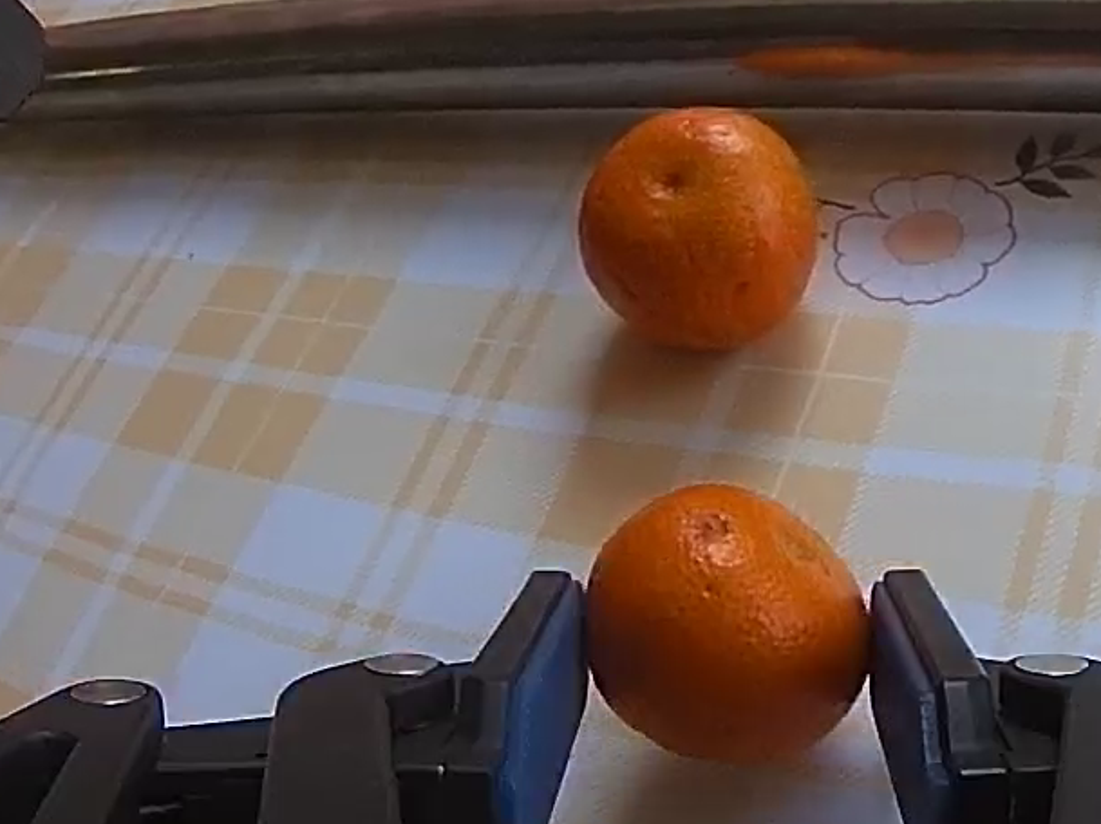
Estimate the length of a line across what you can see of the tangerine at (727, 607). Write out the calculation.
True span: about 2.9 cm
Endpoints: (727, 485), (727, 761)
Span in pixels = 761 - 485 = 276 px
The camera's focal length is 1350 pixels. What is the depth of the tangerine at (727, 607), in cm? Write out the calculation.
Distance = focal length * true span / span in pixels = 1350 * 2.9 / 276 = 14.2 cm
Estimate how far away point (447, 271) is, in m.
0.259
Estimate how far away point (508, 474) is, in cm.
22.1
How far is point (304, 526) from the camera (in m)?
0.225
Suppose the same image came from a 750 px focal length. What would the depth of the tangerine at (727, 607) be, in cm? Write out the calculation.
Distance = focal length * true span / span in pixels = 750 * 2.9 / 276 = 7.9 cm
